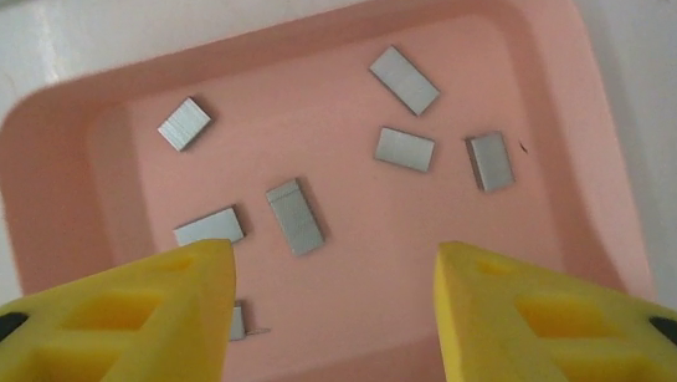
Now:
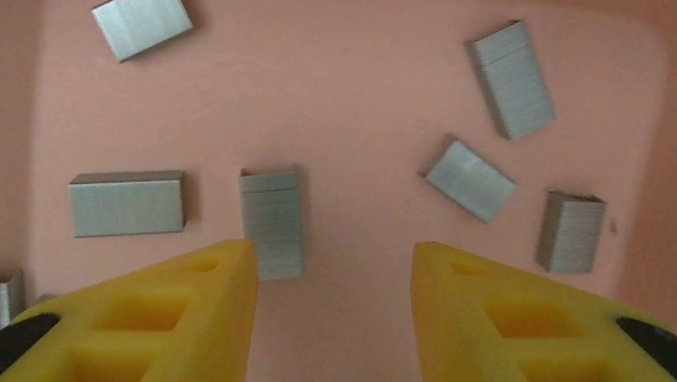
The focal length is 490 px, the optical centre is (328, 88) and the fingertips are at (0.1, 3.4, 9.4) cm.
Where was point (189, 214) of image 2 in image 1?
[245, 226]
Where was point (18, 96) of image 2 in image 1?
[133, 191]
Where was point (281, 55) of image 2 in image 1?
[265, 116]
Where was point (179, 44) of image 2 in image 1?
[208, 131]
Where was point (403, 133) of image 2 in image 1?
[352, 135]
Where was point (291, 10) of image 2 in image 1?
[262, 89]
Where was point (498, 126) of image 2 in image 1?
[407, 109]
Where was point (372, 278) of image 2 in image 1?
[371, 233]
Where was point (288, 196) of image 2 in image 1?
[296, 196]
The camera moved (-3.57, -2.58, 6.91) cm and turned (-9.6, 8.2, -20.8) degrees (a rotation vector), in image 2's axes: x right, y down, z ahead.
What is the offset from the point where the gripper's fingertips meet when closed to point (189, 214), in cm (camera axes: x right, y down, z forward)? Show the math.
Match in image 1: (245, 226)
Lens distortion: small
Without the rotation = (245, 226) rotated by (9.6, -8.2, 20.8) degrees = (145, 95)
Parallax in y = 95 − 214 = -119 px
Pixels from centre = 95 − 88 = 7 px
Depth = (focal length × move down − pixels from centre × move ahead) ÷ parallax = (490 × (-2.58) − 7 × 6.91) ÷ (-119) = (-1264.2 − 48.37) ÷ (-119) = -1312.57 ÷ (-119) = 11.0 cm
Right of the camera = (x − centre x) × depth ÷ focal length = (189 − 328) × 11.0 ÷ 490 = -3.1 cm
Down from the camera = (y − centre y) × depth ÷ focal length = (214 − 88) × 11.0 ÷ 490 = 2.8 cm
Offset = (right, down, depth) − fingertips = (-3.1, 2.8, 11.0) − (0.1, 3.4, 9.4) = (-3.2, -0.6, 1.6) cm
Is that point where the fingertips would close? no
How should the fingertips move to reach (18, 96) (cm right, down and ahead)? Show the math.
Match in image 1: (133, 191)
Lens distortion: small
Without the rotation = (133, 191) rotated by (9.6, -8.2, 20.8) degrees = (39, 20)
Parallax in y = 20 − 96 = -76 px
Pixels from centre = 20 − 88 = -68 px
Depth = (focal length × move down − pixels from centre × move ahead) ÷ parallax = (490 × (-2.58) − (-68) × 6.91) ÷ (-76) = (-1264.2 − (-469.88)) ÷ (-76) = -794.32 ÷ (-76) = 10.5 cm
Right of the camera = (x − centre x) × depth ÷ focal length = (18 − 328) × 10.5 ÷ 490 = -6.6 cm
Down from the camera = (y − centre y) × depth ÷ focal length = (96 − 88) × 10.5 ÷ 490 = 0.2 cm
Offset = (right, down, depth) − fingertips = (-6.6, 0.2, 10.5) − (0.1, 3.4, 9.4) = (-6.7, -3.2, 1.1) cm
Is that point where the fingertips would close? no
